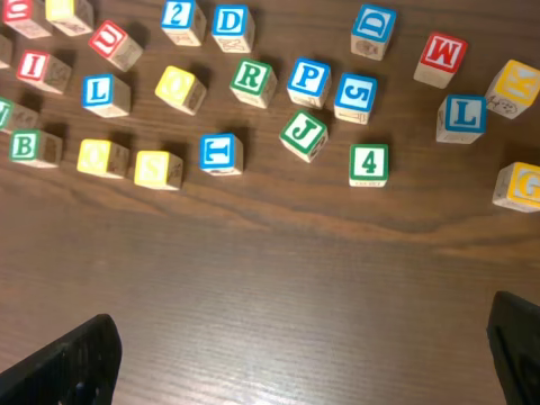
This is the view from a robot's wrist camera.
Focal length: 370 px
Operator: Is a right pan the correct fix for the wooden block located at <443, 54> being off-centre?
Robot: Yes.
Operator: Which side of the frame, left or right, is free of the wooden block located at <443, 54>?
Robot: Left.
